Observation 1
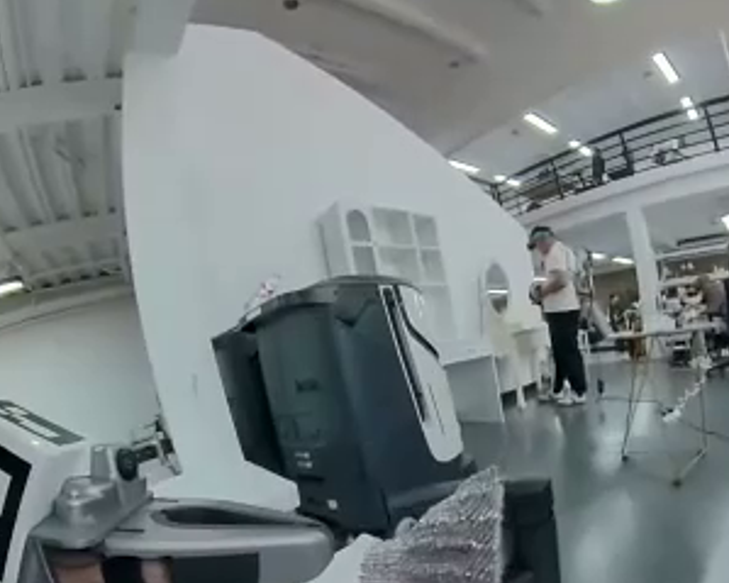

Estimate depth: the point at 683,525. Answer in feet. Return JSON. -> {"answer_ft": 2.4}
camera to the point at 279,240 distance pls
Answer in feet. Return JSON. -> {"answer_ft": 8.5}
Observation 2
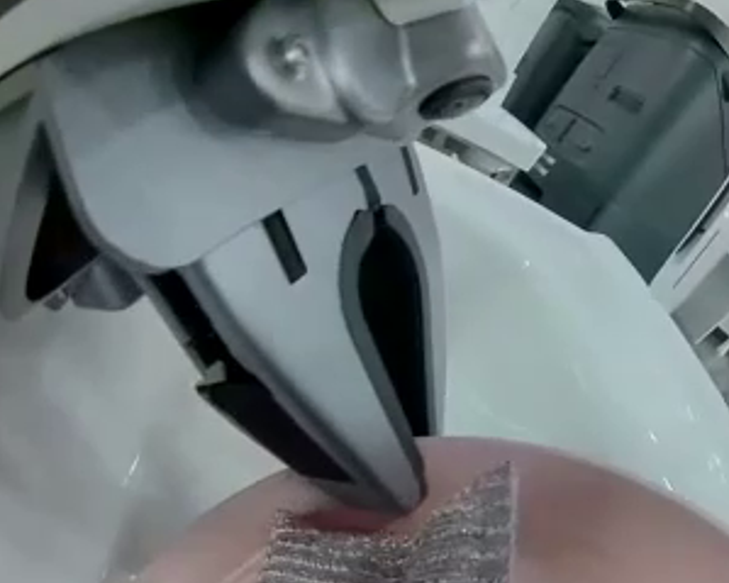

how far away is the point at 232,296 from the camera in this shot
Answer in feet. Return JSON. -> {"answer_ft": 0.2}
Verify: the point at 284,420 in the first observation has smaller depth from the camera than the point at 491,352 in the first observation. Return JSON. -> {"answer": true}
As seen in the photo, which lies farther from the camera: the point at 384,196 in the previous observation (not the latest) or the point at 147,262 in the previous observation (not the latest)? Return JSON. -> {"answer": "point at 384,196 in the previous observation (not the latest)"}
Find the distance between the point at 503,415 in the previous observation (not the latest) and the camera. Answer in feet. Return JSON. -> {"answer_ft": 8.7}
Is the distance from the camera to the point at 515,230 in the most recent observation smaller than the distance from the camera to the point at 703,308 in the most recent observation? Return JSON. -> {"answer": true}
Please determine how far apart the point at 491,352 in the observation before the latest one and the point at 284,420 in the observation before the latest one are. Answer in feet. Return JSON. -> {"answer_ft": 5.9}
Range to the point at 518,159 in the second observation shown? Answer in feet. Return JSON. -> {"answer_ft": 2.0}
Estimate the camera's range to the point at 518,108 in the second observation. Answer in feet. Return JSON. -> {"answer_ft": 4.5}
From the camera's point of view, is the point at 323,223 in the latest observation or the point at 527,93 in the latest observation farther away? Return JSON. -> {"answer": "point at 527,93 in the latest observation"}
